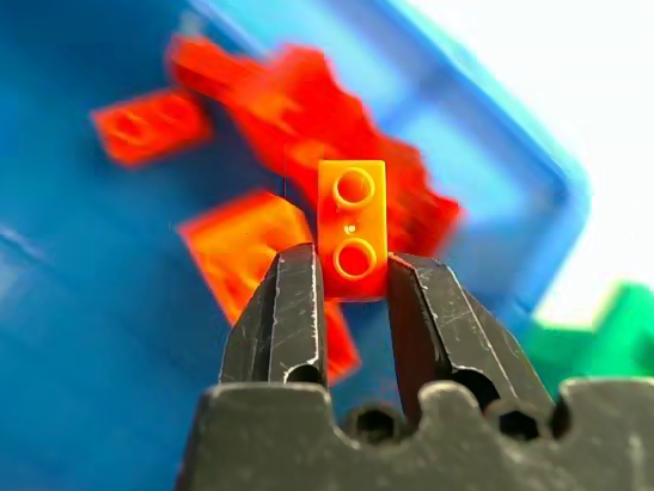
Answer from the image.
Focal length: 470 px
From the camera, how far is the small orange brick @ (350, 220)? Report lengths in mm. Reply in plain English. The small orange brick @ (350, 220) has a depth from the camera of 110 millimeters.
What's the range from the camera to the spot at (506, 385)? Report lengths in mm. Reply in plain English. The spot at (506, 385) appears at a camera distance of 63 millimeters.
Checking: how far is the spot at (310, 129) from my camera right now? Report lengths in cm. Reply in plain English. The spot at (310, 129) sits 14.7 centimeters from the camera.
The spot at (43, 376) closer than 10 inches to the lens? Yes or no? Yes
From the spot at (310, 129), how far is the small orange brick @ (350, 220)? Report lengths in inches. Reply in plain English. In the real scene, the spot at (310, 129) and the small orange brick @ (350, 220) are separated by 1.9 inches, point to point.
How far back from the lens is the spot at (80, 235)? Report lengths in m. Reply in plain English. Looking through the camera, the spot at (80, 235) is about 0.151 meters away.
